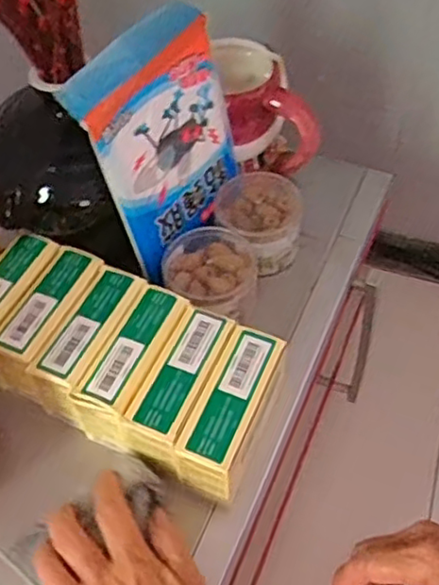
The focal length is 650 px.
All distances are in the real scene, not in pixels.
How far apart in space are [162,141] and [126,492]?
0.26 meters

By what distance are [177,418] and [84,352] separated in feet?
0.28

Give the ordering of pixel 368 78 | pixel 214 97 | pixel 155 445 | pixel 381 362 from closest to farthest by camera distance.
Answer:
pixel 155 445
pixel 214 97
pixel 368 78
pixel 381 362

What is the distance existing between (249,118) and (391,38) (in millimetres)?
246

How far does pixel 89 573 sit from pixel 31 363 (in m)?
0.14

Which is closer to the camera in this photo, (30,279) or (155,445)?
(155,445)

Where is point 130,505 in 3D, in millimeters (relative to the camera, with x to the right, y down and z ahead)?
(-58, 139, 431)

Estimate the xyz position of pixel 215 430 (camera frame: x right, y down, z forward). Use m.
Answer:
(-0.002, 0.089, 0.423)

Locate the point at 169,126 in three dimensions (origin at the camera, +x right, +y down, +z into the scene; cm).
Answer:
(-3.9, -12.8, 49.7)

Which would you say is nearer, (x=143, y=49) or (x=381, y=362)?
(x=143, y=49)

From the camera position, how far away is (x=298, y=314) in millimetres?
601

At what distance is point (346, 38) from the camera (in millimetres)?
768

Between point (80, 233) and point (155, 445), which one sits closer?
point (155, 445)

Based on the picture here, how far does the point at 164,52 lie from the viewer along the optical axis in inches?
18.45

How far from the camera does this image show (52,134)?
0.50 metres

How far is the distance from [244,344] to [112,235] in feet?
0.48

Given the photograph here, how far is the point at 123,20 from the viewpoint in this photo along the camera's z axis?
39.80 inches

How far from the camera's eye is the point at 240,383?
17.49 inches

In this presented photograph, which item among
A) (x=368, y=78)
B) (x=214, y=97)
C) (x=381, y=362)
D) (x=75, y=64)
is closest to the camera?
(x=75, y=64)

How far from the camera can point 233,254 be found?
1.812ft

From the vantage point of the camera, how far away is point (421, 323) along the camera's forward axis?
0.95 meters

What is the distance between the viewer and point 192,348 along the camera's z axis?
0.46 metres

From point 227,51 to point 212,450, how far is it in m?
0.40
